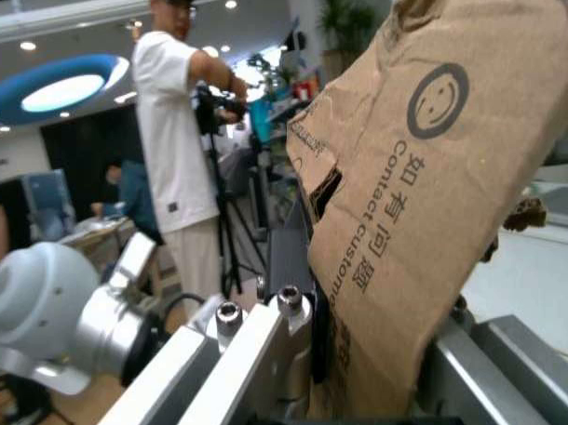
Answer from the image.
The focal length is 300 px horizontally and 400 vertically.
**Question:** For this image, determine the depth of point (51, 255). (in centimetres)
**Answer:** 30.5 cm

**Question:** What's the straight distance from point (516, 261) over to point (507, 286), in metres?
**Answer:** 0.093 m

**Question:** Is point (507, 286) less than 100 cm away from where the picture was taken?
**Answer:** Yep

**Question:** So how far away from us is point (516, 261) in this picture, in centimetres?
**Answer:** 60.6 cm

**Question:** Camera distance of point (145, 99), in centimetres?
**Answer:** 129.2 cm

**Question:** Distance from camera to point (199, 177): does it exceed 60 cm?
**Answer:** Yep

